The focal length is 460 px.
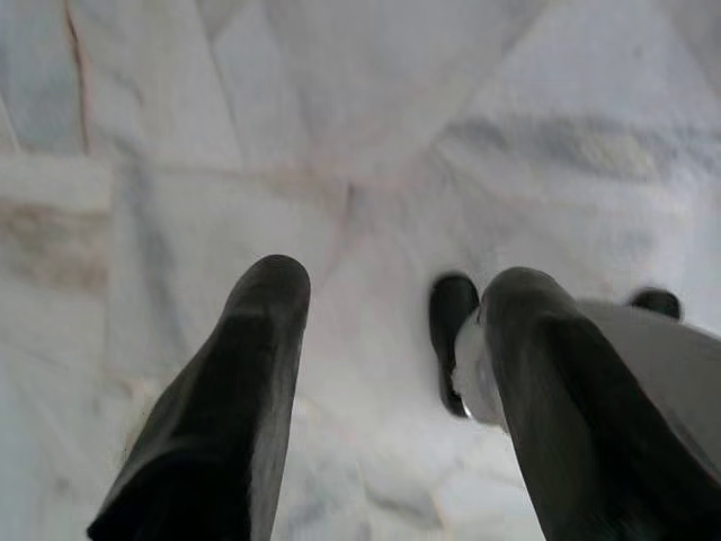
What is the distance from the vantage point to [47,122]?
0.666 m

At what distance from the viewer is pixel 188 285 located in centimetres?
66.1

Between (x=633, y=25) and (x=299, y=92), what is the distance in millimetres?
455

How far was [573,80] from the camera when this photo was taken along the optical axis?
610mm

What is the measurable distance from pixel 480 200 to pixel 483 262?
8.5 centimetres

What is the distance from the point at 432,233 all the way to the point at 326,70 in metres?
0.268

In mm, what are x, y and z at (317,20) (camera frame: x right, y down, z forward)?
(-64, -346, 628)

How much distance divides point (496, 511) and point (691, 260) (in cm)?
43.8

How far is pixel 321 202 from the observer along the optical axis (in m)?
0.640

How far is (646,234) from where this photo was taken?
0.617m

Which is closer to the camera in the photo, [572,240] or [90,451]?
[572,240]

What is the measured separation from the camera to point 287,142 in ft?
2.097

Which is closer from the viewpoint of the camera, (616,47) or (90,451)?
(616,47)

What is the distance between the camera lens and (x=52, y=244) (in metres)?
0.672

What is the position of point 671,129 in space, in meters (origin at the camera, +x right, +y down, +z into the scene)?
(0.411, -0.192, 0.607)

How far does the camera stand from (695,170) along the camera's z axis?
60.9 centimetres

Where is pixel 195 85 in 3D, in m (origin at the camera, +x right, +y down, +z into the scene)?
(-0.237, -0.264, 0.645)

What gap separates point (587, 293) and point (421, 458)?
32.5cm

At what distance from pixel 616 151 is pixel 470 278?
259 mm

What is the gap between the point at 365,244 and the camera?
0.639 metres
